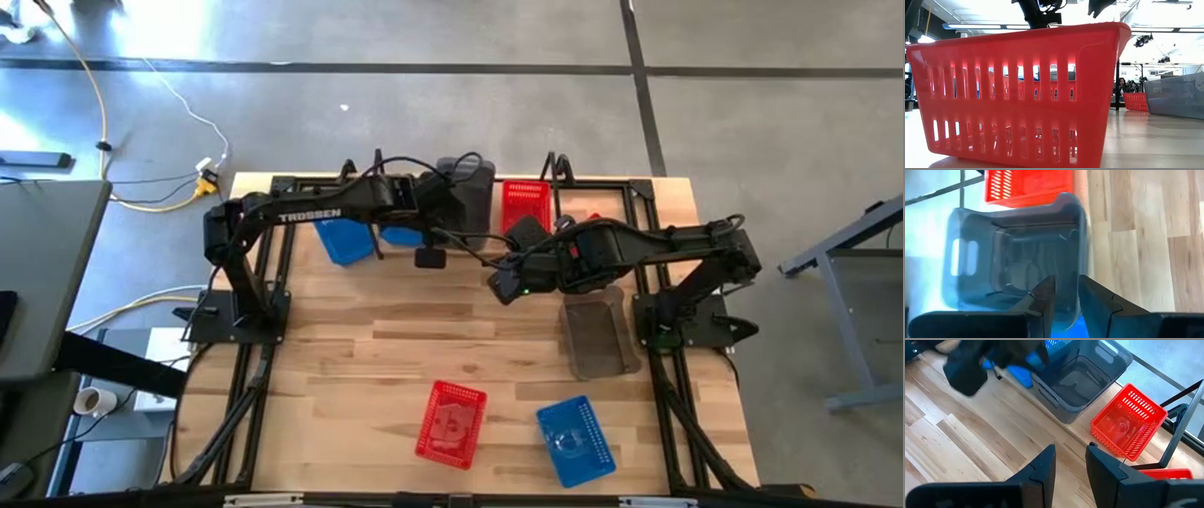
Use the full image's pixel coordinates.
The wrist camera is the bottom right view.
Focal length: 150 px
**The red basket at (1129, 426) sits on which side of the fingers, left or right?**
right

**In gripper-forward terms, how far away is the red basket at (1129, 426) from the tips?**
271 millimeters

